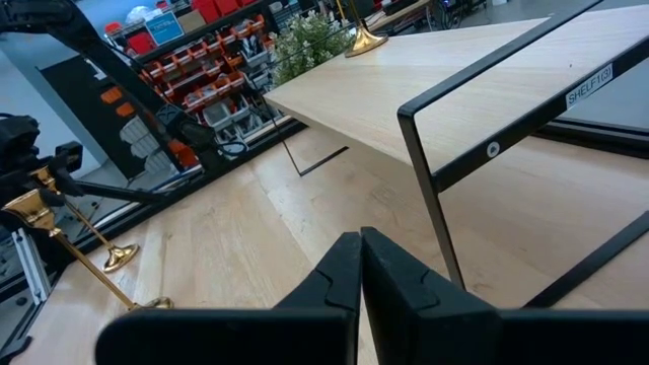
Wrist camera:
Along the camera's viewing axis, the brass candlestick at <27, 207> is 11.8 in out.
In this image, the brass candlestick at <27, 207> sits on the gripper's left.
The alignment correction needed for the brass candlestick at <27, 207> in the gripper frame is 11.3 in left and 2.7 in down.
